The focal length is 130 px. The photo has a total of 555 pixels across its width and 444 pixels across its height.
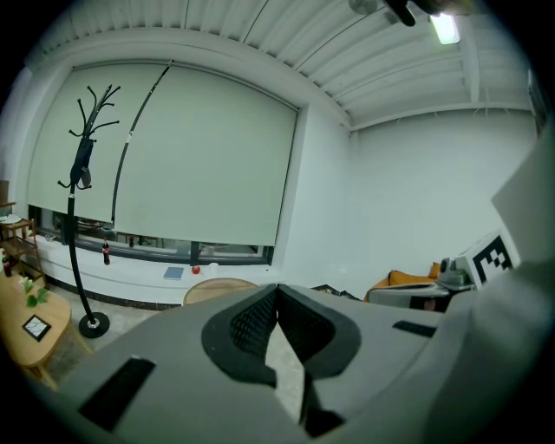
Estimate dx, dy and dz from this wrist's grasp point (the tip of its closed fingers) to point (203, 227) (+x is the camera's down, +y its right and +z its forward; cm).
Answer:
(-0.2, -71.2, 103.2)

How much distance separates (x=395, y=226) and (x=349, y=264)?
33.56 inches

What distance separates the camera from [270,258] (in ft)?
5.397

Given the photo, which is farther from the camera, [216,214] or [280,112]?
[280,112]

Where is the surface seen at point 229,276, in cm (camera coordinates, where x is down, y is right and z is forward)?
(53.0, -47.5, 119.0)

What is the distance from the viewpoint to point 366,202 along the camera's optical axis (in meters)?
1.684

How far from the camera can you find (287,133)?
1461 mm

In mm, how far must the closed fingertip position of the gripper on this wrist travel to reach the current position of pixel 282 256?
1404

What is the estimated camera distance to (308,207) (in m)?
1.508

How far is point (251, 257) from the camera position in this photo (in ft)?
5.571

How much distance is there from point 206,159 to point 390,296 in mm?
1414

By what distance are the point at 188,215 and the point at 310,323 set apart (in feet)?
4.260

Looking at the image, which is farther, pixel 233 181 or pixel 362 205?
pixel 362 205

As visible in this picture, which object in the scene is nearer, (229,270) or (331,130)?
(229,270)

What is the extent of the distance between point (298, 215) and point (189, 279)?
48.98 inches

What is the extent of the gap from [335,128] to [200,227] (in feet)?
7.282

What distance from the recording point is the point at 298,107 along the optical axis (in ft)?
4.794

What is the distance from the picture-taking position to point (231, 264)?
143.2 centimetres

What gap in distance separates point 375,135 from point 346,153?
1.864 feet

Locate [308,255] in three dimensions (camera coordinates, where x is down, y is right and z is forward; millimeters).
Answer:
(420, 384, 1609)

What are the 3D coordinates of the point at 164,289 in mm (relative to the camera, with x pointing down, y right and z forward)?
(582, -985, 852)

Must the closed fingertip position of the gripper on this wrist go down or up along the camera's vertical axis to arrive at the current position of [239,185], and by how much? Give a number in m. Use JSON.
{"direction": "up", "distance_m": 0.428}

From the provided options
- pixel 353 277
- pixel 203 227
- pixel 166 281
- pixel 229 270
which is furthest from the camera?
pixel 353 277

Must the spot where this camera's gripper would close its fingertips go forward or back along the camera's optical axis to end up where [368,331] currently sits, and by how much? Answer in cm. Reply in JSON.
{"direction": "back", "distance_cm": 6.8}

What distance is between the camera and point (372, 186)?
1615 millimetres

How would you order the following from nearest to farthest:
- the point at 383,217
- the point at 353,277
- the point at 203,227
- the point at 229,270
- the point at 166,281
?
the point at 166,281 → the point at 203,227 → the point at 229,270 → the point at 383,217 → the point at 353,277

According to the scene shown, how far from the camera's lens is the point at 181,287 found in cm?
89.5
